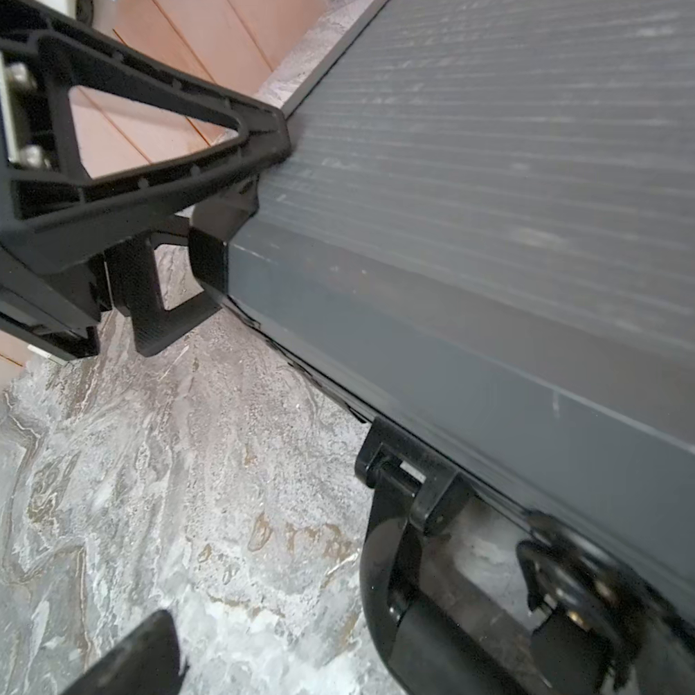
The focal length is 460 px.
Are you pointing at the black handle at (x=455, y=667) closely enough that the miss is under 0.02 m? No.
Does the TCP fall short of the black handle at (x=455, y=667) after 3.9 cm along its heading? No.
